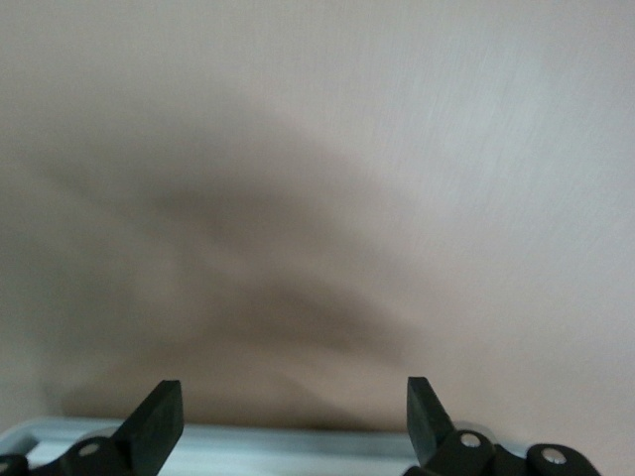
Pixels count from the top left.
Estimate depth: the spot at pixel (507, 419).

Around 20.0 cm

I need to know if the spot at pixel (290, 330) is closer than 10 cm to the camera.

No

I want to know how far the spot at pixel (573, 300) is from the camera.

Around 18.1 cm

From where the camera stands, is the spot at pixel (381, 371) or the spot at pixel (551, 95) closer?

The spot at pixel (551, 95)

